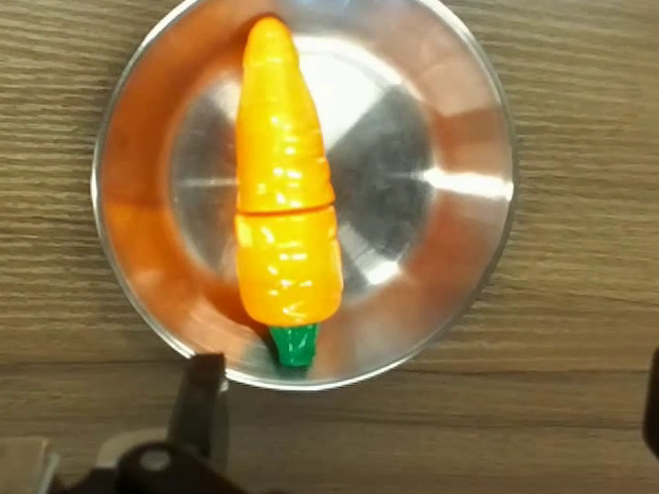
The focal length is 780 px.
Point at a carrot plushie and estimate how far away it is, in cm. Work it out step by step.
Location: (287, 261)
Endpoints: (262, 19), (299, 366)
Size in the image = √((299 - 262)² + (366 - 19)²) = 349 px
Physical size ≈ 11.5 cm
Distance from the camera = focal length × physical size / size in the image = 780 × 11.5 / 349 = 25.7 cm
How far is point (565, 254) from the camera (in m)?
0.302
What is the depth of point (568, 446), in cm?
32.5
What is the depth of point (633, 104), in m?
0.289
